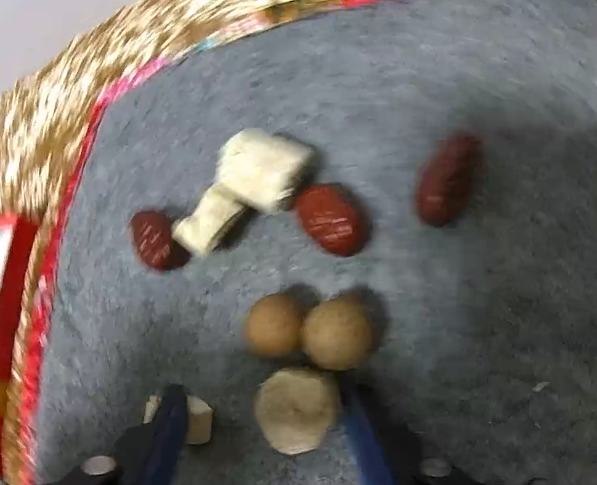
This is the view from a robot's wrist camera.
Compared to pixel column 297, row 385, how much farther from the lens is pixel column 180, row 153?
59 millimeters.
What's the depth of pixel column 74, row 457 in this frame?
139 millimeters.
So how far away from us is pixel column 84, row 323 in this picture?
164 millimeters.
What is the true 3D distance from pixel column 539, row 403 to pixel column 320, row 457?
69 millimeters.
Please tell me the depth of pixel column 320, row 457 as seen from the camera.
104 millimeters.
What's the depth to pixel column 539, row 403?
85 millimeters.
